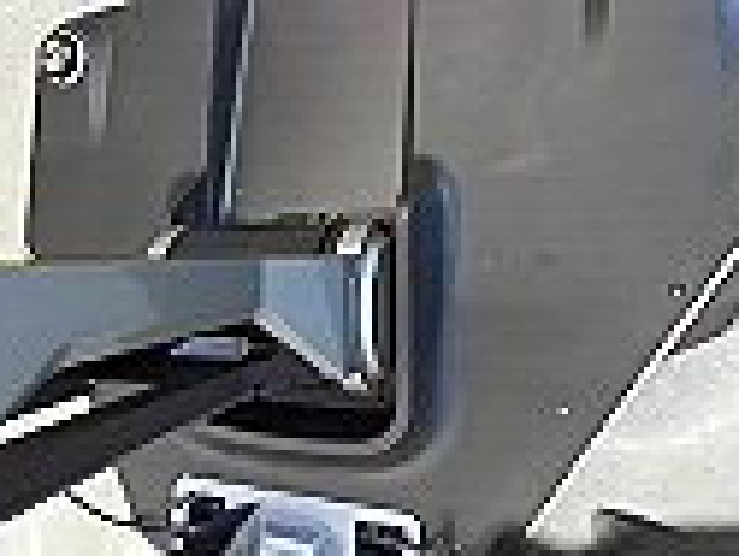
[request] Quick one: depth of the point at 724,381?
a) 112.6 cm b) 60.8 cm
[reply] b
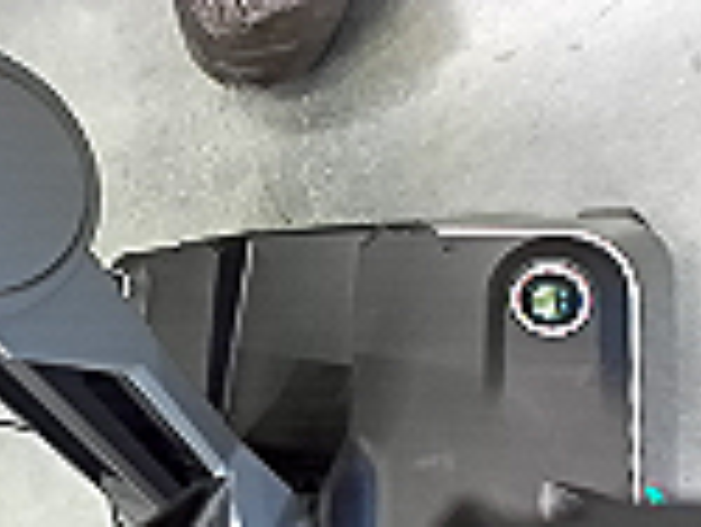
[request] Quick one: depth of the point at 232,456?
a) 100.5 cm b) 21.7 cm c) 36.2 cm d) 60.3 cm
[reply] c
